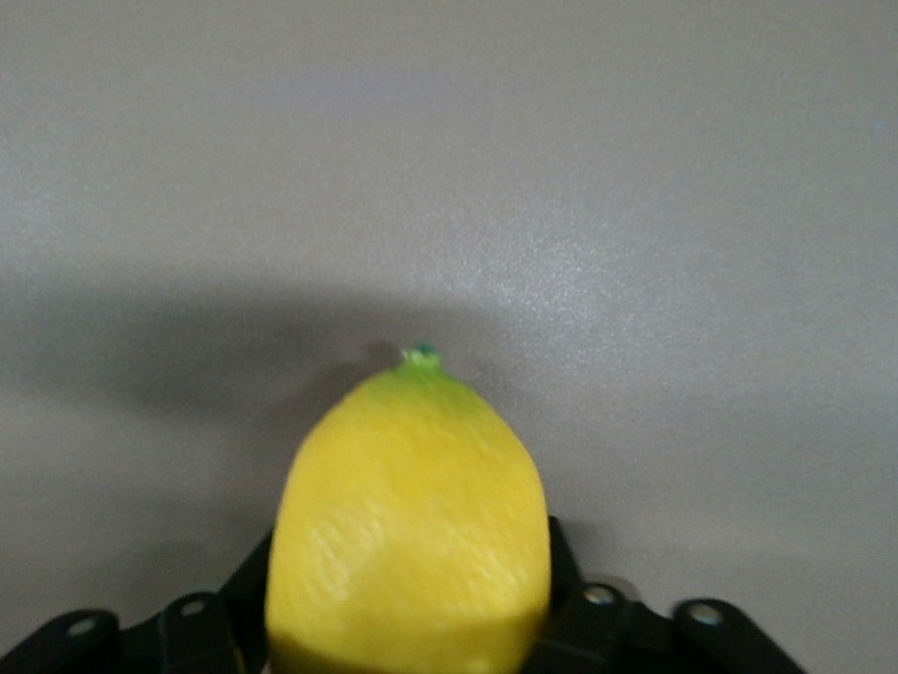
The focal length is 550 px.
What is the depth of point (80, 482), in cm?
14.2
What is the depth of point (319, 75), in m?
0.143
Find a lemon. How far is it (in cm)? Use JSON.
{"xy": [410, 560], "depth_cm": 9.2}
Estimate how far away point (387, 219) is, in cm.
14.5
